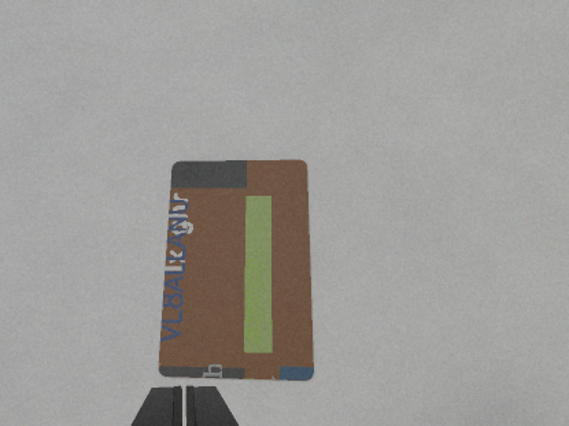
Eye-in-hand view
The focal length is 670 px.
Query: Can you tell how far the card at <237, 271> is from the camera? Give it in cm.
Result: That's 24.9 cm.
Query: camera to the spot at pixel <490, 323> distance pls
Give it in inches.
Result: About 9.6 in from the camera.
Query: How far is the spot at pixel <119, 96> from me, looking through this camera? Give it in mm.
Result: It's about 282 mm away.
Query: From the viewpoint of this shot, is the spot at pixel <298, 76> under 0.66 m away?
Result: Yes.
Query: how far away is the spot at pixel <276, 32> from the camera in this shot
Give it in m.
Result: Roughly 0.296 m from the viewpoint.
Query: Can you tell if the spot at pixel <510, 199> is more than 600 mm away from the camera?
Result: No.
